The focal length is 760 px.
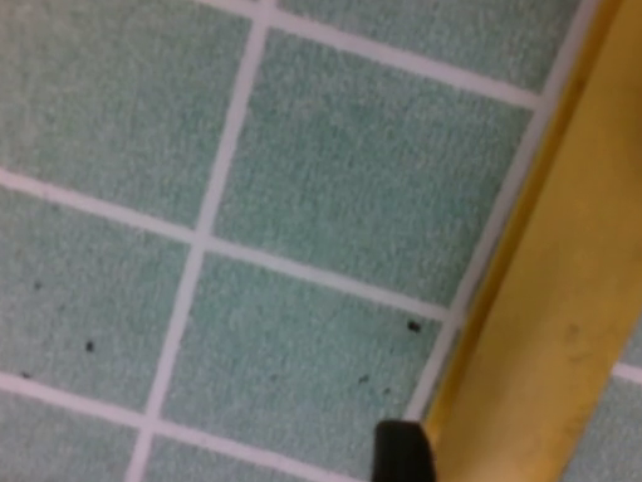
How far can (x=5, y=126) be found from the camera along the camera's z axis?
0.440ft

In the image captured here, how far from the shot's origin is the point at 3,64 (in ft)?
0.430

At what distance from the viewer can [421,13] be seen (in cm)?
12.7

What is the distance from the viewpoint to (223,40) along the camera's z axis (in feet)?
0.423

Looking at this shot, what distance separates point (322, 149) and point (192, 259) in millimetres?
32

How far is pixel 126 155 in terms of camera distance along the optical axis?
0.443 feet

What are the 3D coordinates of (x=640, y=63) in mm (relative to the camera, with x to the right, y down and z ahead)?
(48, -27, 120)

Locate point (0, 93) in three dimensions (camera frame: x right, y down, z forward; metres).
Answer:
(-0.055, -0.025, 0.132)

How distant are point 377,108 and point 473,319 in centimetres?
4.1

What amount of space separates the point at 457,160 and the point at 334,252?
0.027 metres

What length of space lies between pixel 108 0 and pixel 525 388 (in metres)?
0.096

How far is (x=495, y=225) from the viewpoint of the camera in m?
0.137

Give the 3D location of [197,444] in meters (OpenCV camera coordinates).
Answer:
(-0.025, 0.041, 0.153)

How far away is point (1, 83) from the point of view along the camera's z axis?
0.132 meters

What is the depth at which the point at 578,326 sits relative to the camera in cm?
13.0

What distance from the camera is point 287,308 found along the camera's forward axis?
0.143 m
